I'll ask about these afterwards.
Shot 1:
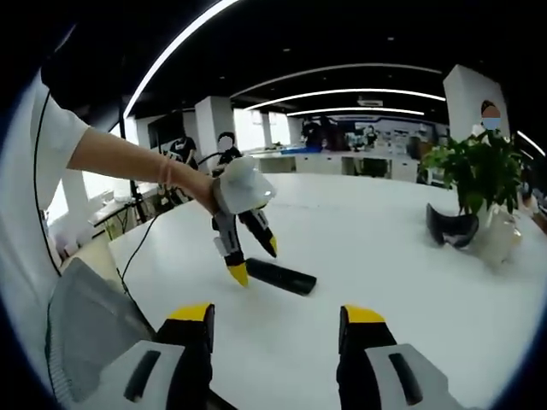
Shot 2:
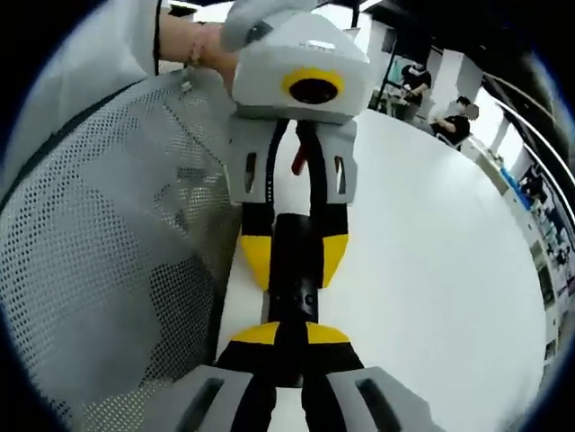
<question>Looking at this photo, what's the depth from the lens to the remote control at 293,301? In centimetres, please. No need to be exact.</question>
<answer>approx. 13 cm</answer>
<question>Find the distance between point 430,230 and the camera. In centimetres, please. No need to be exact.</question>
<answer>approx. 22 cm</answer>
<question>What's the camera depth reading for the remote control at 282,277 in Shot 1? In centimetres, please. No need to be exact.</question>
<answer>approx. 31 cm</answer>
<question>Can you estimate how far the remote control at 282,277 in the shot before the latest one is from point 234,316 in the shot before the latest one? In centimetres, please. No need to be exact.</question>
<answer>approx. 11 cm</answer>
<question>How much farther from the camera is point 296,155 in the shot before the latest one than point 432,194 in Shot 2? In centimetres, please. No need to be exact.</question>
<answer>264 cm</answer>
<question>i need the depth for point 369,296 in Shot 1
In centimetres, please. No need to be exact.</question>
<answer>approx. 25 cm</answer>
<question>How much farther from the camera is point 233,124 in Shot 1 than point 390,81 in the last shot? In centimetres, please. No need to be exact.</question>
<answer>282 cm</answer>
